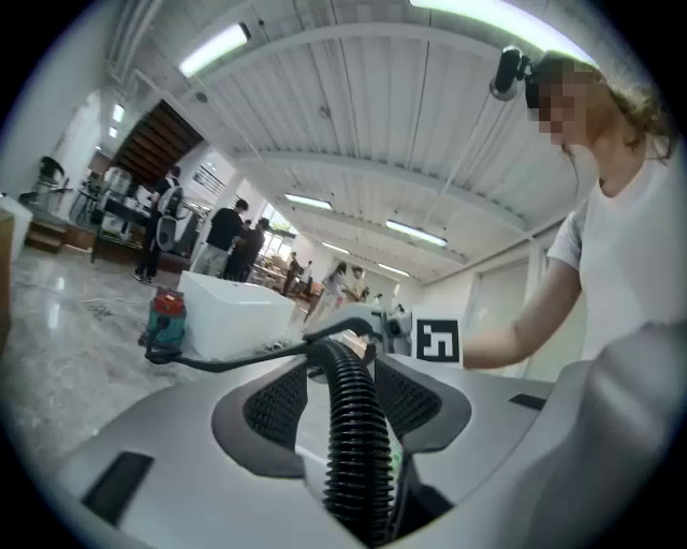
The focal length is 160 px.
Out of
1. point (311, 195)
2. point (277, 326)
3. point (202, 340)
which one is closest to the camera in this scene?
point (202, 340)

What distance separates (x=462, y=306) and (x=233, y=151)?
6090 mm

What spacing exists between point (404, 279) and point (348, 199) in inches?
148.77

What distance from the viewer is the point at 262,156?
2493mm

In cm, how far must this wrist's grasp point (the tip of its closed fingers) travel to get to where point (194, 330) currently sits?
171.5

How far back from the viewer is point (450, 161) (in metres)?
1.492

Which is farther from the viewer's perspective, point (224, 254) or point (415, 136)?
point (224, 254)

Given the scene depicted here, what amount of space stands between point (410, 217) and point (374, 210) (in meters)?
0.804

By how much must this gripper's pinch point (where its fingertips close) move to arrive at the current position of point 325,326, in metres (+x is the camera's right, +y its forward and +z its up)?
(-0.030, 0.105, -0.014)

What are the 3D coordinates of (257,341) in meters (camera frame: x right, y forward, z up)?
(-1.017, 1.750, -0.773)

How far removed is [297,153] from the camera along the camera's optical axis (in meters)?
2.308

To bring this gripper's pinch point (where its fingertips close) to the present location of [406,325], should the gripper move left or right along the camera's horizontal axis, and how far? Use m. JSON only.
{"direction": "right", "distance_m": 0.072}

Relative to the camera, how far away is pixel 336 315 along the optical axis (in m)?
0.221

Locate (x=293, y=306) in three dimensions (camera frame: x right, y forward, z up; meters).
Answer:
(-0.757, 2.467, -0.454)

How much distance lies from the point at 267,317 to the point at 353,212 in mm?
3102

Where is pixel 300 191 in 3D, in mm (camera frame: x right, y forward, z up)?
(-1055, 3746, 2162)

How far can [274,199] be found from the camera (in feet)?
14.471

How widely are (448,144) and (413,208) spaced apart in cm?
144.5

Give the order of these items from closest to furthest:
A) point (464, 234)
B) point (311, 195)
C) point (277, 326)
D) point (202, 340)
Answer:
point (202, 340) < point (277, 326) < point (464, 234) < point (311, 195)

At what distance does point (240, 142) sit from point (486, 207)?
432.3 cm

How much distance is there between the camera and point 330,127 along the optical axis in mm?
1680

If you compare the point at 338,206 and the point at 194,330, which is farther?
the point at 338,206

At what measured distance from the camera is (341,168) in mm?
2206

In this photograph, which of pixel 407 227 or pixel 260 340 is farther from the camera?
pixel 407 227

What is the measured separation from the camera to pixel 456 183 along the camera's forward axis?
175.1cm

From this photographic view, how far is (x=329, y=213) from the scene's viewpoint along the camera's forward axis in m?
4.150

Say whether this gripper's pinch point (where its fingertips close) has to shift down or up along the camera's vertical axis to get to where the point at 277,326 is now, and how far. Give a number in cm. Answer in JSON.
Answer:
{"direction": "down", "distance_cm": 64.2}
